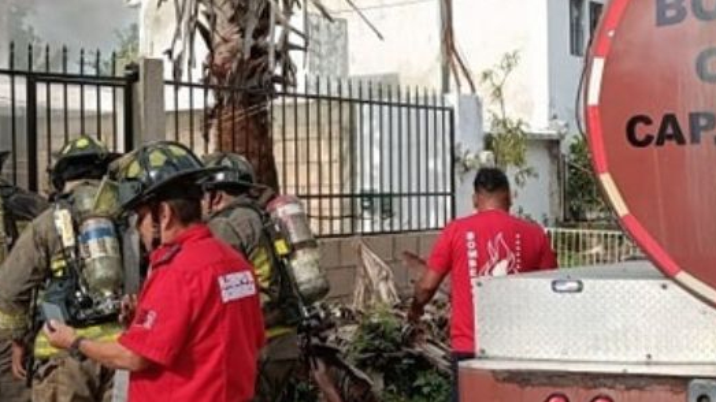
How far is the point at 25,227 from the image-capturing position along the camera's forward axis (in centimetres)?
615

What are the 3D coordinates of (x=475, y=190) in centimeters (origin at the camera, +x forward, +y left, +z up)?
(644, -54, 5)

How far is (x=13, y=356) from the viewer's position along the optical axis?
5.86 meters

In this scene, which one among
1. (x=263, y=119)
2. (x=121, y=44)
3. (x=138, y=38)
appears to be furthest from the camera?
(x=121, y=44)

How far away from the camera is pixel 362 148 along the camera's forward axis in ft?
40.1

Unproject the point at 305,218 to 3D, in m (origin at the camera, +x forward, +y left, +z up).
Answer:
(6.79, 0.26, -0.09)

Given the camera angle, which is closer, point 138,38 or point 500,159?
point 500,159

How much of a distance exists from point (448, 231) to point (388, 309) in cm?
275

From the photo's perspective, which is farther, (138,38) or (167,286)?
(138,38)

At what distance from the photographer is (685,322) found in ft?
15.4

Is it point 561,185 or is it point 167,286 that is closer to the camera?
point 167,286

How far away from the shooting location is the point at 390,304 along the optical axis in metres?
9.26

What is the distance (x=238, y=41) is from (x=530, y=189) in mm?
15383

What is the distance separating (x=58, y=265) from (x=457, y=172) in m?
7.91

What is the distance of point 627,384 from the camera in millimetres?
4606

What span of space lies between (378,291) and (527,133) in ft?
45.9

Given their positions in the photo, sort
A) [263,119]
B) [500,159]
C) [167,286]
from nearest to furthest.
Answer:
[167,286]
[263,119]
[500,159]

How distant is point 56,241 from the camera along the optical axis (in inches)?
220

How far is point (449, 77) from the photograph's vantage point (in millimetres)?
21015

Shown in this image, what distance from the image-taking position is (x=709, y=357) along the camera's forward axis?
15.3 feet

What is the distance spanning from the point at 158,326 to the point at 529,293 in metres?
1.53

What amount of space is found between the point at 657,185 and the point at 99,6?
3218cm

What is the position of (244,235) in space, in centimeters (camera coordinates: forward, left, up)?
(580, 49, -15)
